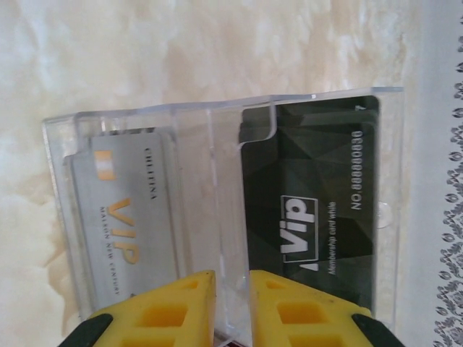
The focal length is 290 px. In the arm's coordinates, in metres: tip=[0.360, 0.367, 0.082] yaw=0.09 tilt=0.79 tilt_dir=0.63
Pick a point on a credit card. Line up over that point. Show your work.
Credit card: at (296, 246)
Spot straight below the gripper: (198, 265)
Offset right in the picture ~ 0.033 m
Offset up in the picture ~ 0.006 m
Picture right, in the arm's axes = (cos(yaw), sin(yaw)) = (cos(0.09), sin(0.09)) = (0.996, 0.090)
Picture up, in the arm's axes = (-sin(yaw), cos(yaw)) = (-0.090, 0.996)
Move = offset right * picture right + offset up * picture up = 0.033 * (0.996, 0.090) + 0.006 * (-0.090, 0.996) = (0.032, 0.009) m
New position = tip + move = (0.360, 0.367) + (0.032, 0.009) = (0.392, 0.376) m
Distance to move = sqrt(0.032**2 + 0.009**2) = 0.033 m
Lined up before the move (within 0.02 m)? 0.033 >= 0.02, so no
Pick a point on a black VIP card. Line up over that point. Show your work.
Black VIP card: at (312, 209)
Spot straight below the gripper: (198, 265)
Offset right in the picture ~ 0.032 m
Offset up in the picture ~ 0.022 m
Picture right, in the arm's axes = (cos(yaw), sin(yaw)) = (cos(0.09), sin(0.09)) = (0.996, 0.090)
Picture up, in the arm's axes = (-sin(yaw), cos(yaw)) = (-0.090, 0.996)
Move = offset right * picture right + offset up * picture up = 0.032 * (0.996, 0.090) + 0.022 * (-0.090, 0.996) = (0.030, 0.025) m
New position = tip + move = (0.360, 0.367) + (0.030, 0.025) = (0.390, 0.392) m
Distance to move = sqrt(0.030**2 + 0.025**2) = 0.039 m
Lined up before the move (within 0.02 m)? 0.039 >= 0.02, so no
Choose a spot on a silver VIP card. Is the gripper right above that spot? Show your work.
Silver VIP card: at (119, 217)
Spot straight below the gripper: (198, 265)
Offset right in the picture ~ -0.022 m
Offset up in the picture ~ 0.019 m
Picture right, in the arm's axes = (cos(yaw), sin(yaw)) = (cos(0.09), sin(0.09)) = (0.996, 0.090)
Picture up, in the arm's axes = (-sin(yaw), cos(yaw)) = (-0.090, 0.996)
Move = offset right * picture right + offset up * picture up = -0.022 * (0.996, 0.090) + 0.019 * (-0.090, 0.996) = (-0.024, 0.017) m
New position = tip + move = (0.360, 0.367) + (-0.024, 0.017) = (0.336, 0.384) m
Distance to move = sqrt((-0.024)**2 + 0.017**2) = 0.029 m
Lined up (within 0.02 m)? 0.029 >= 0.02, so no
